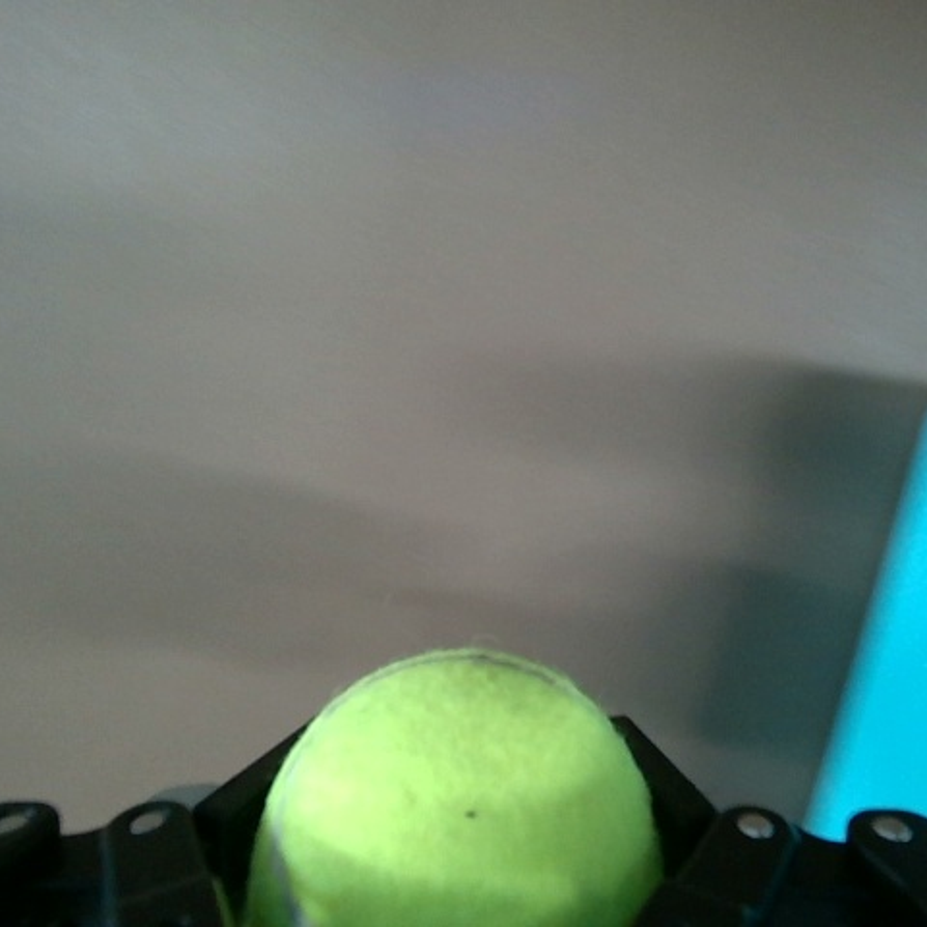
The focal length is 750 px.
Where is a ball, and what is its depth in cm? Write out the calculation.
Position in the image: (462, 792)
Edge pixels: (271, 787), (646, 787)
Apparent size = 646 − 271 = 375 px
True size ≈ 5.8 cm
Distance from the camera = focal length × true size ÷ apparent size = 750 × 5.8 ÷ 375 = 11.6 cm
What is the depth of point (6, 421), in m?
0.232
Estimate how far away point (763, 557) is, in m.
0.252
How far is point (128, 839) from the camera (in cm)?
9.8
